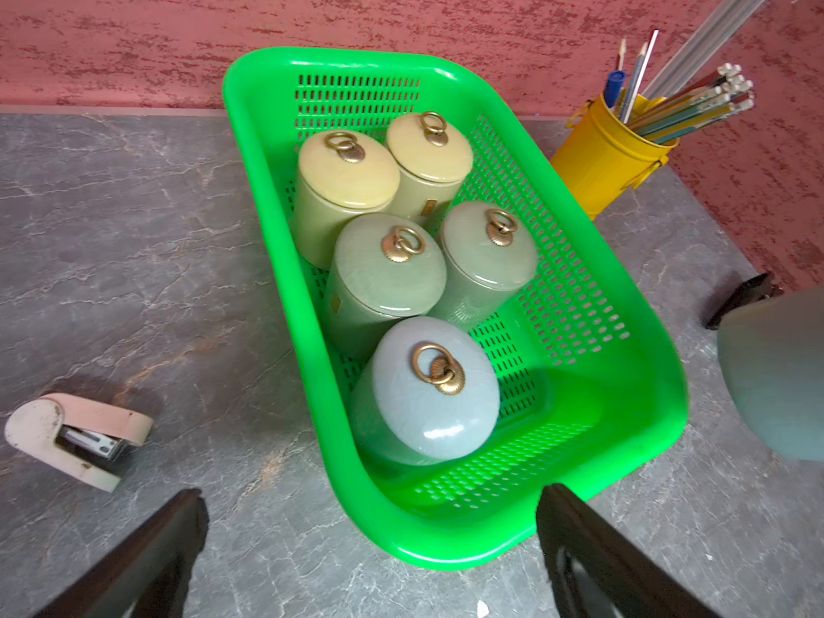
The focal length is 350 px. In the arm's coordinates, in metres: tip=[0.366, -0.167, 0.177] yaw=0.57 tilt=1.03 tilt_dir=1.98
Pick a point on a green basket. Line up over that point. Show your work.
Green basket: pixel (442, 545)
Where the gripper would land: (309, 518)
Gap right in the image ≈ 0.052 m
Gap up in the image ≈ -0.012 m
Image right, in the arm's axes = (cos(yaw), sin(yaw)) = (cos(0.57), sin(0.57)) = (0.842, 0.540)
Image up, in the arm's axes = (-sin(yaw), cos(yaw)) = (-0.540, 0.842)
Move = gap right * image right + gap up * image up = 0.052 * (0.842, 0.540) + (-0.012) * (-0.540, 0.842) = (0.050, 0.018) m
Target = tip + move = (0.366, -0.167) + (0.050, 0.018) = (0.416, -0.149) m
Length of the move = sqrt(0.050^2 + 0.018^2) = 0.053 m
Lined up before moving (within 0.02 m)? 0.053 >= 0.02, so no
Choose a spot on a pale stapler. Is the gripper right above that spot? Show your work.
Pale stapler: pixel (79, 438)
Where the gripper would land: (309, 518)
Gap right in the image ≈ -0.143 m
Gap up in the image ≈ 0.038 m
Image right, in the arm's axes = (cos(yaw), sin(yaw)) = (cos(0.57), sin(0.57)) = (0.842, 0.540)
Image up, in the arm's axes = (-sin(yaw), cos(yaw)) = (-0.540, 0.842)
Move = gap right * image right + gap up * image up = -0.143 * (0.842, 0.540) + 0.038 * (-0.540, 0.842) = (-0.141, -0.045) m
Target = tip + move = (0.366, -0.167) + (-0.141, -0.045) = (0.225, -0.212) m
Length of the move = sqrt((-0.141)^2 + (-0.045)^2) = 0.148 m
Lined up (within 0.02 m)? 0.148 >= 0.02, so no
